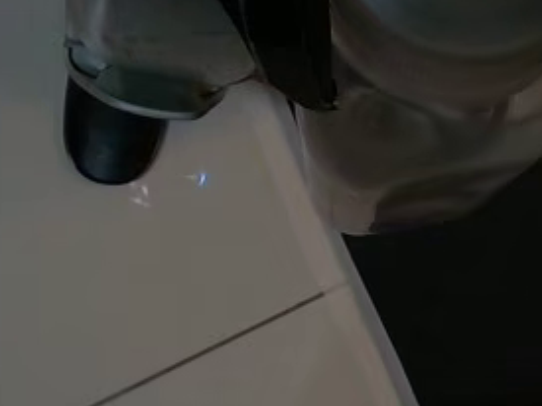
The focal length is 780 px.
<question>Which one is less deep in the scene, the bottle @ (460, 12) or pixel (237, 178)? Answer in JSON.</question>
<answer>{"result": "bottle @ (460, 12)"}</answer>
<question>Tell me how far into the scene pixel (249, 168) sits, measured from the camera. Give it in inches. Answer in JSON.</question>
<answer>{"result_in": 24.1}</answer>
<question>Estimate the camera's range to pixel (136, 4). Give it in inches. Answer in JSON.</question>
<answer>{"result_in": 8.6}</answer>
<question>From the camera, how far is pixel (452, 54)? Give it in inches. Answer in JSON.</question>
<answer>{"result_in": 3.4}</answer>
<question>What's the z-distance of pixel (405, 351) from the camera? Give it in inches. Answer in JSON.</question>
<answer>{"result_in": 25.0}</answer>
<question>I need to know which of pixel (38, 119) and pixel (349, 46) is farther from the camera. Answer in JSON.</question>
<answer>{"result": "pixel (38, 119)"}</answer>
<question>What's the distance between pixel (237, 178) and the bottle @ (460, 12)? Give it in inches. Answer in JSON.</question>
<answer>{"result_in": 20.8}</answer>
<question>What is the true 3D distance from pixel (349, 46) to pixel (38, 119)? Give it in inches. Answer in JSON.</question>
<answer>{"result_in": 20.4}</answer>
